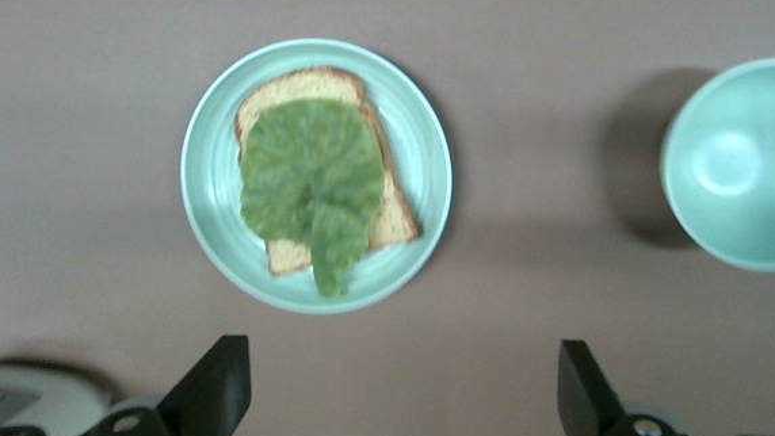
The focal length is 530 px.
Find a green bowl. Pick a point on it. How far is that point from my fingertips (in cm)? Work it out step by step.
Where the fingertips would meet: pixel (404, 368), depth ≈ 16.4 cm
Green bowl: pixel (766, 146), depth ≈ 36.7 cm
Forward = object depth - fingertip depth = 36.7 - 16.4 = 20.3 cm
Right of the fingertips ≈ 24.2 cm
Down from the fingertips ≈ -7.8 cm
Straight-line distance = sqrt(forward^2 + right^2 + down^2) = sqrt(20.3^2 + 24.2^2 + (-7.8)^2) = 32.5 cm
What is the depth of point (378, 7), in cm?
38.7
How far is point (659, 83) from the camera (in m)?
0.382
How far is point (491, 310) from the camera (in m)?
0.407
